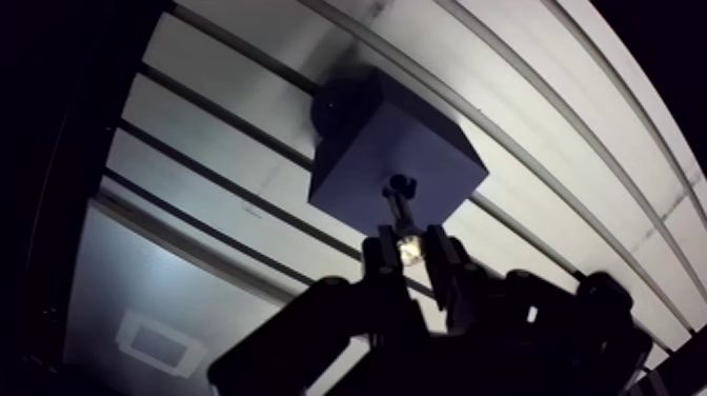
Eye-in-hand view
Q: the camera and point (249, 182) more than 0.14 metres apart?
1) No 2) Yes
A: 2) Yes
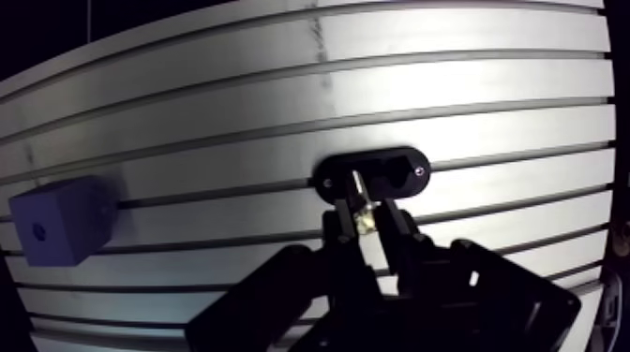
Q: the camera and point (96, 173) more than 0.5 metres apart?
1) No 2) Yes
A: 1) No
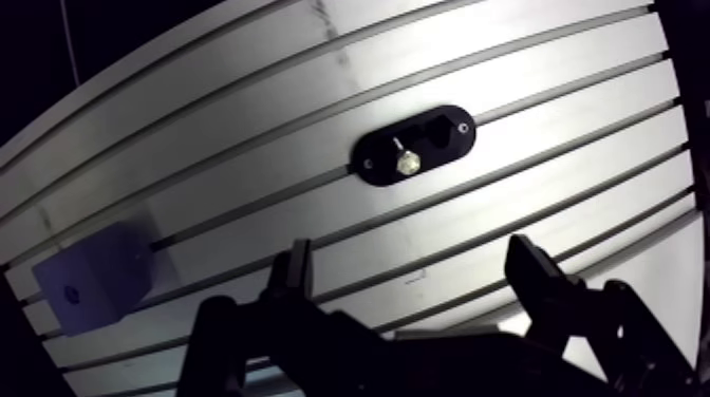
Q: the camera and point (230, 118) more than 0.2 metres apart?
1) Yes 2) No
A: 1) Yes
